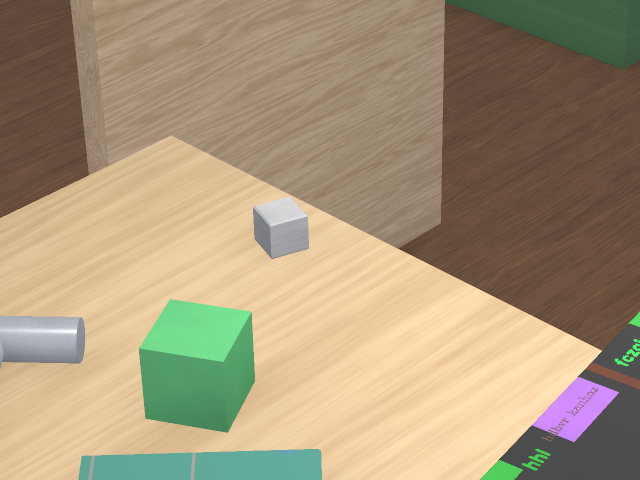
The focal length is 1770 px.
Input: So which is further, the block at 281,227 or the surface at 445,232? Tell me briefly.
Output: The surface at 445,232, by depth.
Input: Let me check the distance from the block at 281,227 to the surface at 338,74. Tell me briefly.
Output: Around 47.4 in, point to point.
Input: Please report the distance between the lens and the surface at 338,74. Tell me briefly.
Output: About 90.4 in.
